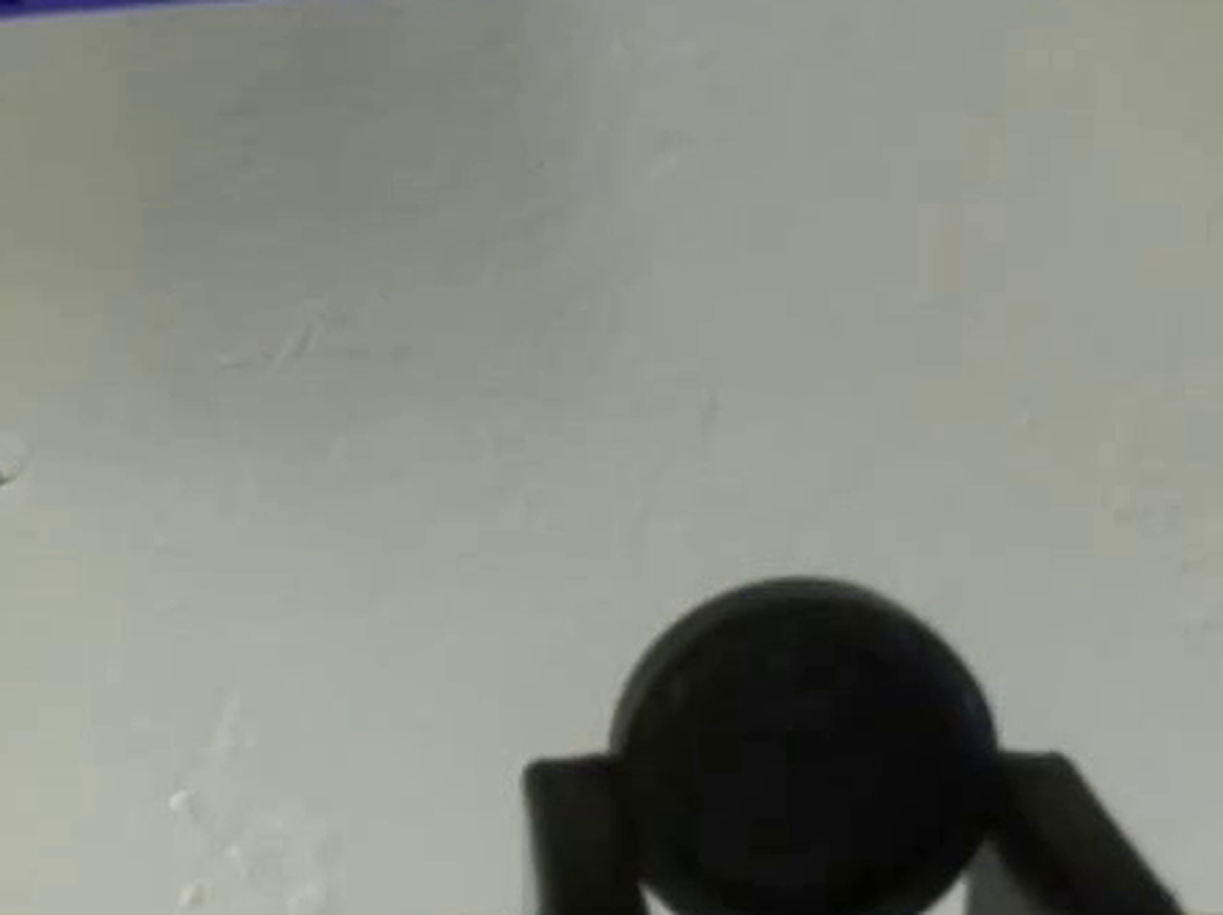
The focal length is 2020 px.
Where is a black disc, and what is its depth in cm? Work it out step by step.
Pixel: (806, 735)
Edges: (631, 804), (990, 724)
Span in pixels = √((990 − 631)² + (804 − 724)²) = 368 px
Physical span ≈ 2.9 cm
Depth = focal length × physical span / span in pixels = 2020 × 2.9 / 368 = 15.9 cm
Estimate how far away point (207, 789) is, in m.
0.350
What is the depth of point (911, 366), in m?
0.387
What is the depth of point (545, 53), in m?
0.396
